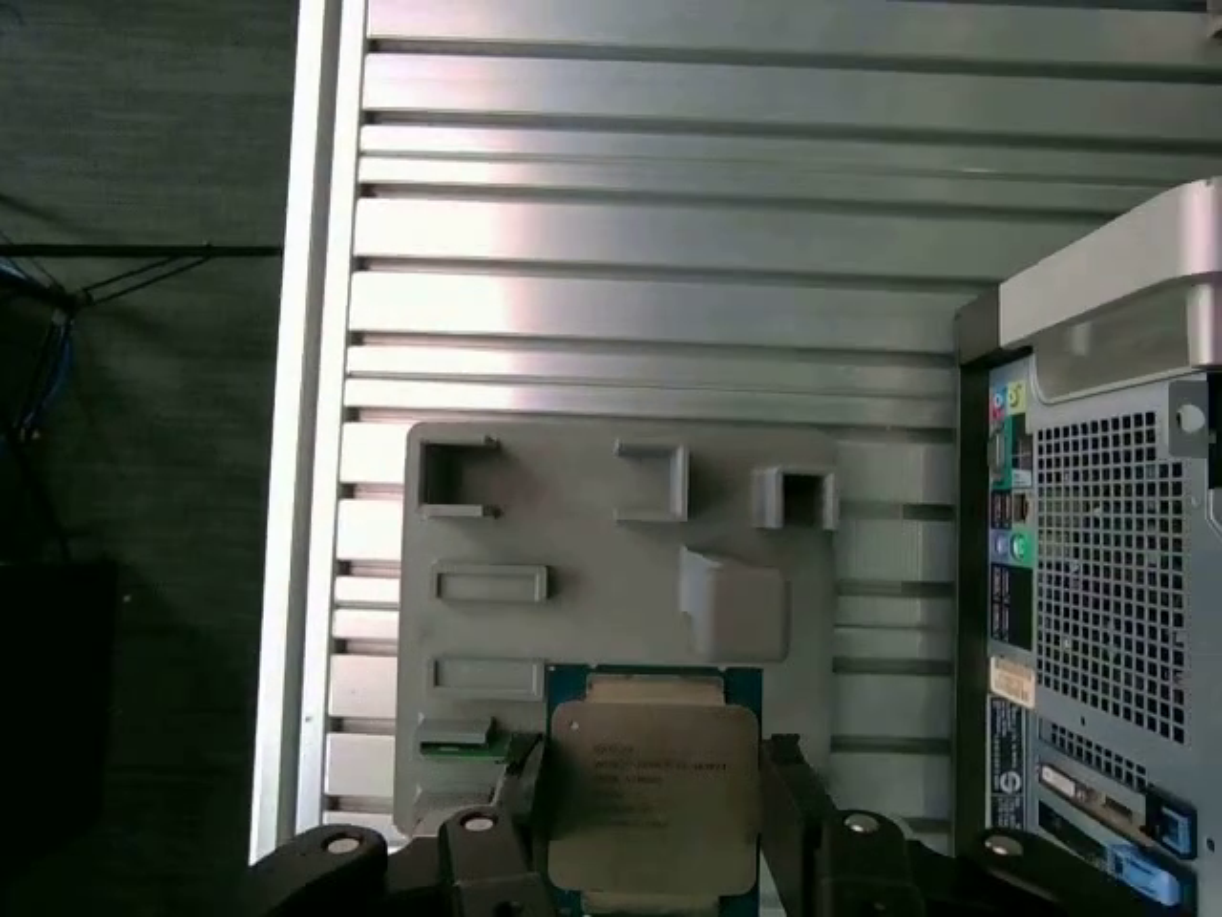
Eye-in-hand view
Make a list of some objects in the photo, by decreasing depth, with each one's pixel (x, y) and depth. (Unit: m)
gray plastic block: [451, 581], 0.373 m
gray plastic block: [438, 465], 0.371 m
gray plastic block: [459, 732], 0.355 m
gray plastic block: [676, 457], 0.350 m
gray plastic block: [781, 495], 0.344 m
gray plastic block: [737, 612], 0.242 m

